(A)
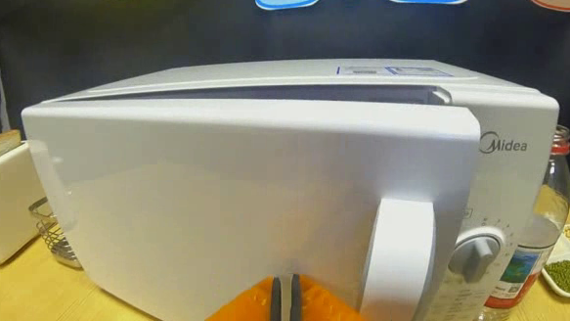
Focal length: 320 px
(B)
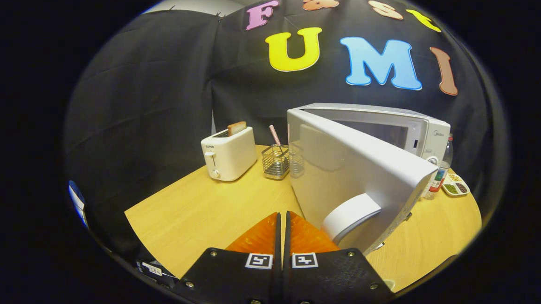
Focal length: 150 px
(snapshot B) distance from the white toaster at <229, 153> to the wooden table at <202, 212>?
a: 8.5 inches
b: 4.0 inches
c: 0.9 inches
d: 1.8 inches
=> a
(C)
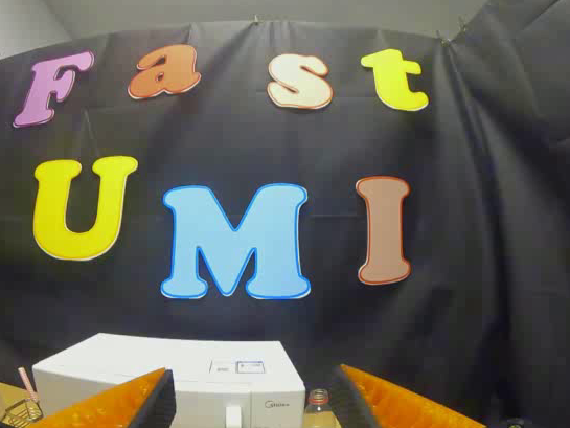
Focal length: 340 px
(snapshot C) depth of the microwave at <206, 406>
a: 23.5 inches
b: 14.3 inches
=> b
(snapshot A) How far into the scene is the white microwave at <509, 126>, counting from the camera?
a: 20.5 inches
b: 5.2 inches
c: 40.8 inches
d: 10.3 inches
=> b
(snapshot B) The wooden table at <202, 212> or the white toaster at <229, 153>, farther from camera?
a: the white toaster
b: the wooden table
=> a
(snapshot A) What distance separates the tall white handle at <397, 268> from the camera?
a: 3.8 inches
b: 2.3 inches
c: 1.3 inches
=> a
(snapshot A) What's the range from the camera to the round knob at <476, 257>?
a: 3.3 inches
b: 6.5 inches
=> b
